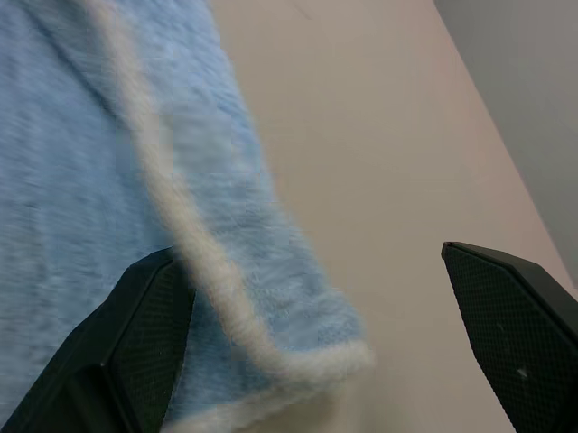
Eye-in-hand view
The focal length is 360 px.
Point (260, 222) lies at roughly 10.9 centimetres from the camera.
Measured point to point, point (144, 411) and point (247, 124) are 10.1 centimetres apart.
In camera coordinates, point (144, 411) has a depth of 6.5 centimetres.
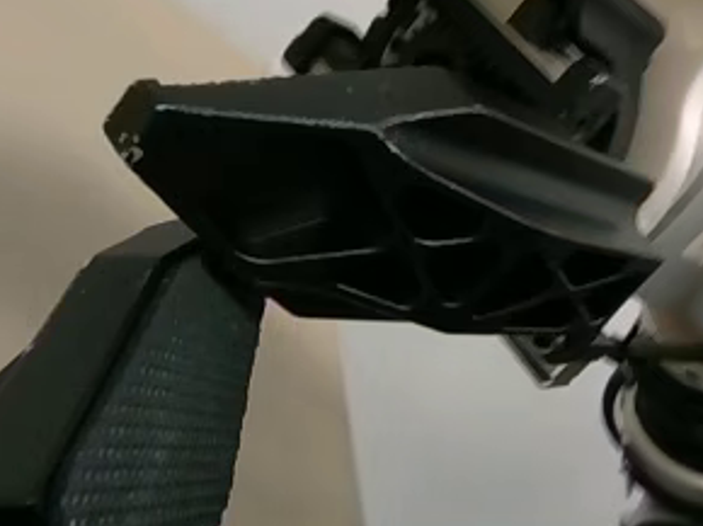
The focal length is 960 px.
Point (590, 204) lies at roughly 10.4 centimetres from the camera.
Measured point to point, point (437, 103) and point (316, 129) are 1.5 centimetres apart.
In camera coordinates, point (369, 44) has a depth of 15.4 centimetres.
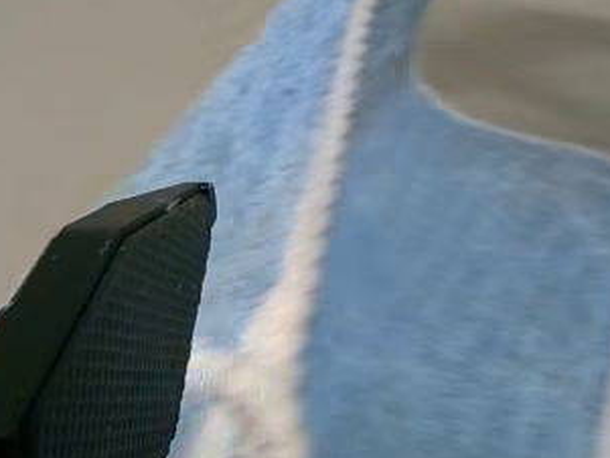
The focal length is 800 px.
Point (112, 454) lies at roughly 7.6 centimetres from the camera.
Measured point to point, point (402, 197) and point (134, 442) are 20.5 centimetres apart.
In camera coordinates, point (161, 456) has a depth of 8.9 centimetres.
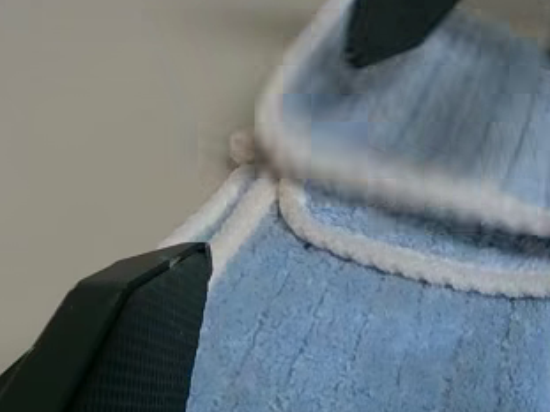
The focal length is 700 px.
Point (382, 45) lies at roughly 19.7 centimetres from the camera.
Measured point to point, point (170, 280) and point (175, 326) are 0.6 centimetres apart.
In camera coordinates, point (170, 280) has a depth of 9.0 centimetres.
